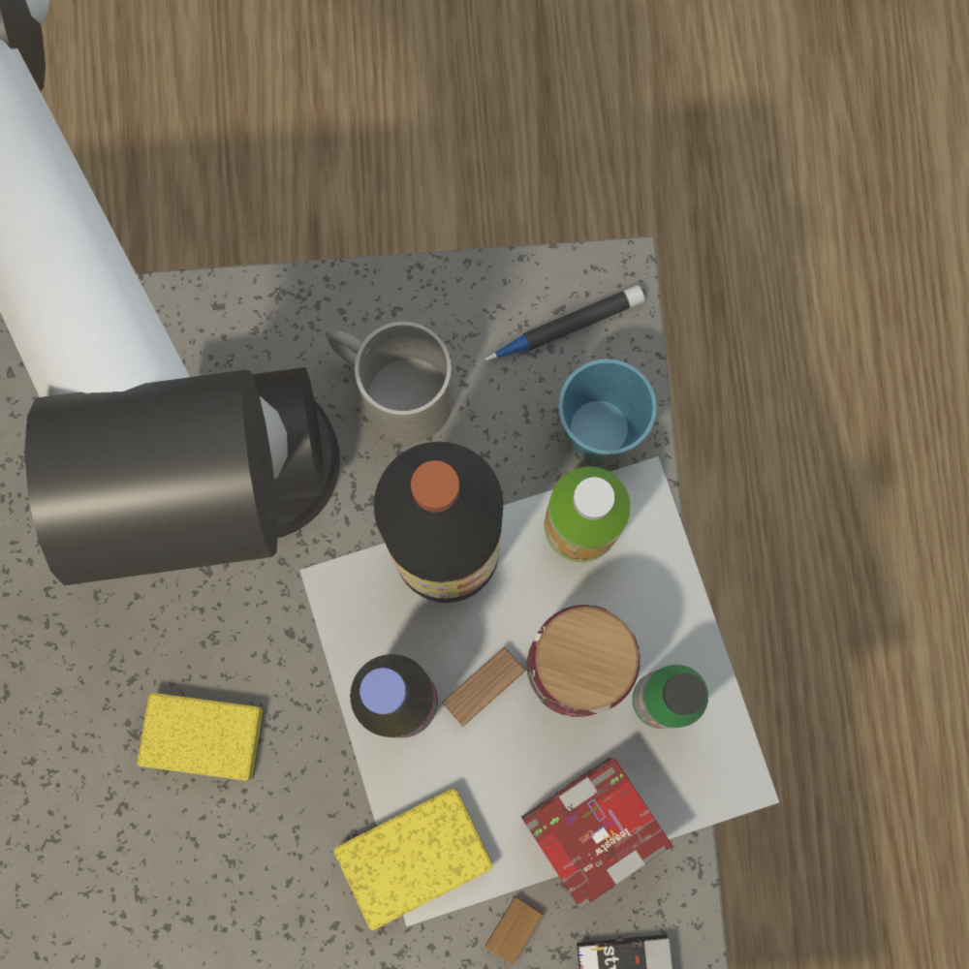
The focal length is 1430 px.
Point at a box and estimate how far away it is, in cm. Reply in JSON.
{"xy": [596, 831], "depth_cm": 109.4}
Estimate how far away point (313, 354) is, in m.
1.23
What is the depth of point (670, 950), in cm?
112.0
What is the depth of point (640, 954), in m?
1.12
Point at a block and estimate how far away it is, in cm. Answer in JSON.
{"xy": [514, 930], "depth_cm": 113.3}
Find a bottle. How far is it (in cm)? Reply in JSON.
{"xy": [586, 514], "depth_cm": 106.2}
